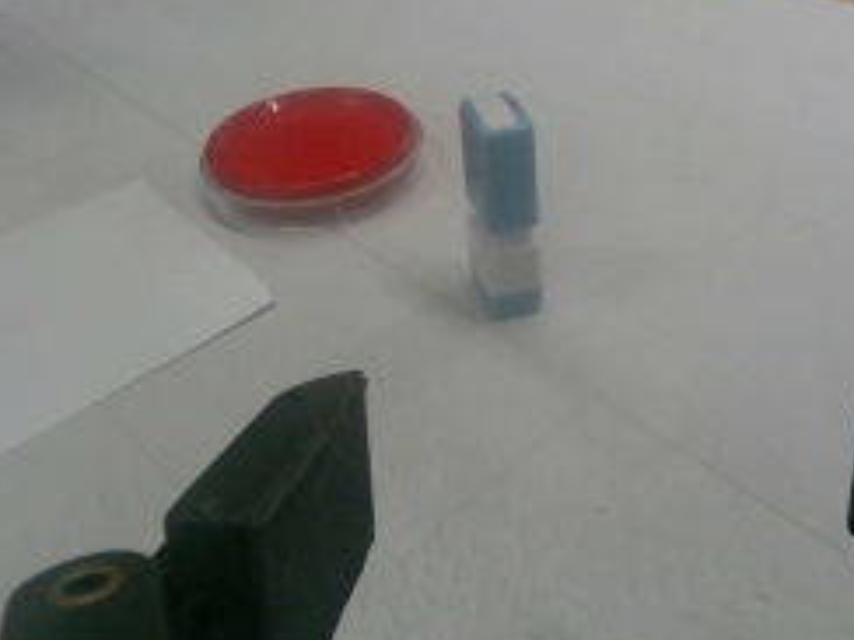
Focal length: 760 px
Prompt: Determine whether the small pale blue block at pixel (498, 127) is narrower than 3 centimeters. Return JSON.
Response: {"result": true}

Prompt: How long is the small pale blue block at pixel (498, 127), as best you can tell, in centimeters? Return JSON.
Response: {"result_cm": 3.5}

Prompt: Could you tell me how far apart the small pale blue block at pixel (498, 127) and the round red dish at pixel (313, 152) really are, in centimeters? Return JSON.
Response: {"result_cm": 11.5}

